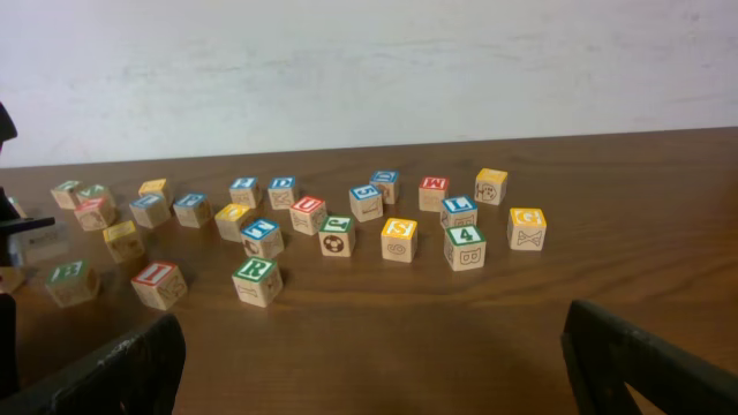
**Question:** Would sliding the block at [257, 278] rightward in the image start closing the horizontal gap to the cube at [400, 228]?
**Answer:** yes

**Question:** Rotate the picture so its left edge becomes the top. Is the cube at [400, 228] now below or above the block at [257, 278]?
**Answer:** below

